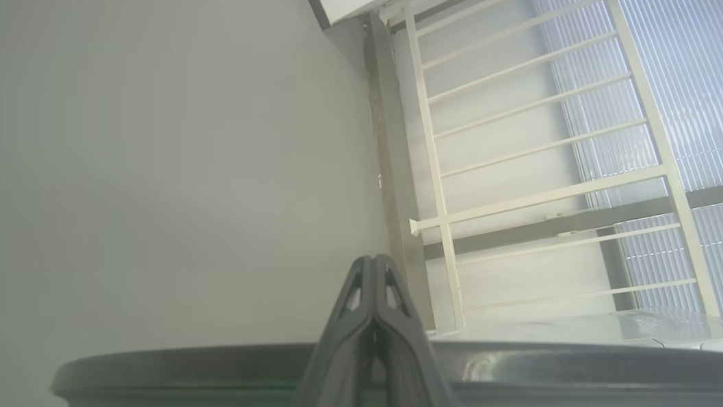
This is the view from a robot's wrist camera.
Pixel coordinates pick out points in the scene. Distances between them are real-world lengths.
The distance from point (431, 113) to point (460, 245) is fifty-one centimetres.
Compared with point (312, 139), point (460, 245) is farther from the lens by eighteen centimetres.
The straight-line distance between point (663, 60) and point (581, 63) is twenty-six centimetres.
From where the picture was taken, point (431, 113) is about one hundred twenty-six centimetres away.
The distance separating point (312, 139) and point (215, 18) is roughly thirty-nine centimetres.
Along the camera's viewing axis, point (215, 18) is eighty-two centimetres out.
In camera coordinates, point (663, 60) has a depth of ninety-nine centimetres.
